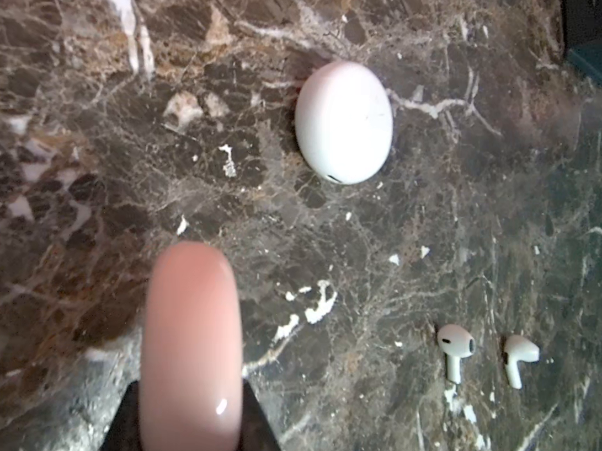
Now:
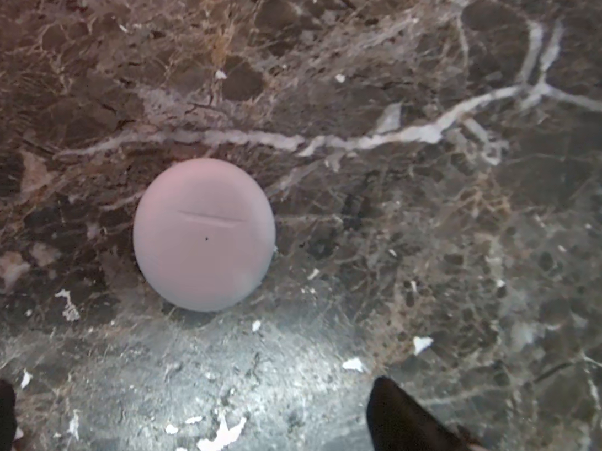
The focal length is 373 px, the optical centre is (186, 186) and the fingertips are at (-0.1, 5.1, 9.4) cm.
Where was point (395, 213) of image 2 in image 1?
[418, 156]
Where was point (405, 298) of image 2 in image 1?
[419, 216]
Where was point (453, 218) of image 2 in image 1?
[440, 170]
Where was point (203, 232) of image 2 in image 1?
[366, 111]
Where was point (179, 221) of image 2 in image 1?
[356, 98]
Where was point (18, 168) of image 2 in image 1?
[206, 19]
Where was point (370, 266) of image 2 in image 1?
[405, 189]
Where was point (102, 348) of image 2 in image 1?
[249, 209]
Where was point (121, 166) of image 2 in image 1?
[280, 54]
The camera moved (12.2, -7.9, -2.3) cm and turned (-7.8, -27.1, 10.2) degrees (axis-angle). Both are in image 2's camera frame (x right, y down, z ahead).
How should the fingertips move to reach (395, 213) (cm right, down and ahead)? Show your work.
Match in image 1: (418, 156)
Lens distortion: small
Without the rotation = (418, 156) rotated by (7.8, 27.1, -10.2) degrees = (802, -28)
Disparity in x = 802 - 395 = 407 px
Pixels from centre = 802 - 186 = 616 px
Depth = (focal length * move right - pixels from centre * move ahead) / disparity = (373 * 12.2 - 616 * (-2.3)) / 407 = (4550.6 - (-1416.8)) / 407 = 5967.4 / 407 = 14.7 cm
Right of the camera = (x - centre x) * depth / focal length = (395 - 186) * 14.7 / 373 = 8.2 cm
Down from the camera = (y - centre y) * depth / focal length = (213 - 186) * 14.7 / 373 = 1.1 cm
From the fingertips = (right, down, depth) - fingertips = (8.2, 1.1, 14.7) - (-0.1, 5.1, 9.4) = (8.3, -4.0, 5.3) cm
Between the fingers? no
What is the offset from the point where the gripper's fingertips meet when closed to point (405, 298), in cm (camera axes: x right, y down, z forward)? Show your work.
Match in image 1: (419, 216)
Lens distortion: small
Without the rotation = (419, 216) rotated by (7.8, 27.1, -10.2) degrees = (810, 74)
Disparity in x = 810 - 405 = 405 px
Pixels from centre = 810 - 186 = 624 px
Depth = (focal length * move right - pixels from centre * move ahead) / disparity = (373 * 12.2 - 624 * (-2.3)) / 405 = (4550.6 - (-1435.2)) / 405 = 5985.8 / 405 = 14.8 cm
Right of the camera ≈ 8.7 cm
Down from the camera ≈ 4.1 cm
From the fingertips = (right, down, depth) - fingertips = (8.7, 4.1, 14.8) - (-0.1, 5.1, 9.4) = (8.8, -1.0, 5.4) cm
Between the fingers? no
